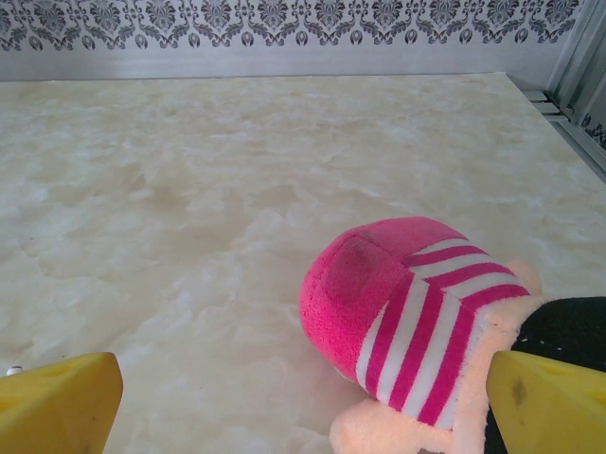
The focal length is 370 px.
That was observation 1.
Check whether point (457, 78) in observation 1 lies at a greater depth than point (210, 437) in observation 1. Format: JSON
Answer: {"estimate": true}
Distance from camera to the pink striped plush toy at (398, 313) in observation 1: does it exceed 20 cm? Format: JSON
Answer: {"estimate": false}
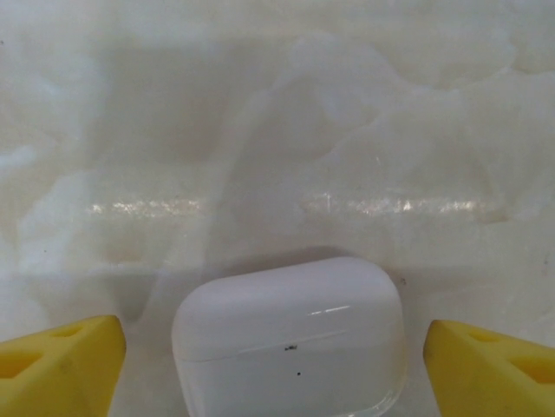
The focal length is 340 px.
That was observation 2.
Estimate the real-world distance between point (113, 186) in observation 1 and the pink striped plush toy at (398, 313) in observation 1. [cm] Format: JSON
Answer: {"estimate_cm": 25.1}
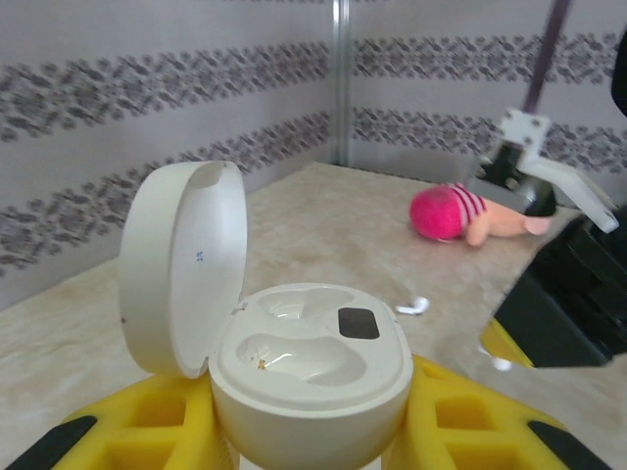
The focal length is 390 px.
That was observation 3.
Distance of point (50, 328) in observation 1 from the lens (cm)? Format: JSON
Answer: {"estimate_cm": 20.4}
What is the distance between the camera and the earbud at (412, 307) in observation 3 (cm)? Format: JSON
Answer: {"estimate_cm": 38.6}
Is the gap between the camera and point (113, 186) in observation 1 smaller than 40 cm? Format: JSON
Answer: {"estimate": true}
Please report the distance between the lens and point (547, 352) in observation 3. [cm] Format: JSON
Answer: {"estimate_cm": 20.5}
